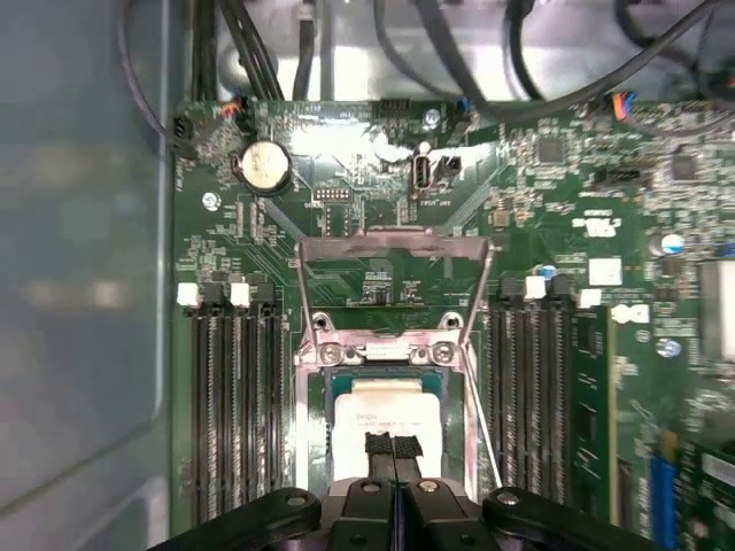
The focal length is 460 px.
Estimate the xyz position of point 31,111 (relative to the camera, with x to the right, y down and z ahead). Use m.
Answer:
(-0.086, -0.043, 0.115)

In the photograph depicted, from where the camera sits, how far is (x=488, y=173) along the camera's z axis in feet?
0.646

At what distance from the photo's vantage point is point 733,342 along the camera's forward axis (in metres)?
0.187

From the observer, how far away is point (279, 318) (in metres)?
0.193

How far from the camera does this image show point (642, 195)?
19.7 centimetres

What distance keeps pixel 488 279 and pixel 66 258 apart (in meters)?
0.153

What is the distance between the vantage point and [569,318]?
18.7 cm

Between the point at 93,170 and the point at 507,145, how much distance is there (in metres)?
0.160

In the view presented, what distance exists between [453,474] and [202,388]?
111 mm

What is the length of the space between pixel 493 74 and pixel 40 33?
0.176 m

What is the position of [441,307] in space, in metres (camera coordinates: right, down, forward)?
(0.032, 0.011, 0.195)

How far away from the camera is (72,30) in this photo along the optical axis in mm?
132

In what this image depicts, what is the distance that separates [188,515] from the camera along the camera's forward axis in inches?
7.48

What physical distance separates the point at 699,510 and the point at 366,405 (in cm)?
13.0

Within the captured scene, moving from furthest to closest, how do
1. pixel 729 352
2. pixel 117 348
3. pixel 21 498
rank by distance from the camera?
pixel 729 352 → pixel 117 348 → pixel 21 498

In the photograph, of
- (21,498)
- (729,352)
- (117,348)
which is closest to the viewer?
(21,498)

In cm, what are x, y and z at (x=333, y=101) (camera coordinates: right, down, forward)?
(-1.5, -7.8, 19.7)

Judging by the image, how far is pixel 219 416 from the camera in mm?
191

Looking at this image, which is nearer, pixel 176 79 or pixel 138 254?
pixel 138 254

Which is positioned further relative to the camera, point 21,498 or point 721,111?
point 721,111

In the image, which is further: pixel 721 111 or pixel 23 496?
pixel 721 111

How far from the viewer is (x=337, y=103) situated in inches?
7.78

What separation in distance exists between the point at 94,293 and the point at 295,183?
3.54 inches
